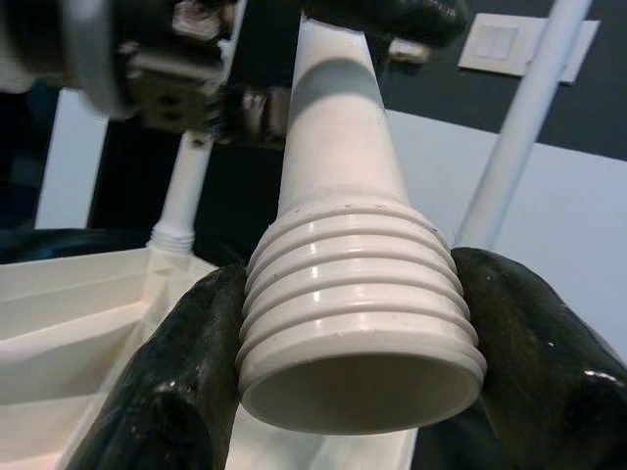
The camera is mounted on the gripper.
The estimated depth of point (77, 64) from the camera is 4 in.
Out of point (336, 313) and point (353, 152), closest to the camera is point (336, 313).
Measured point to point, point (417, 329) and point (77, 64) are 4 in apart.
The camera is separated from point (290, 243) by 3 in.
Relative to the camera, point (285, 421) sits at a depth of 3 in.
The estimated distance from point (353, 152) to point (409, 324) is 2 in.
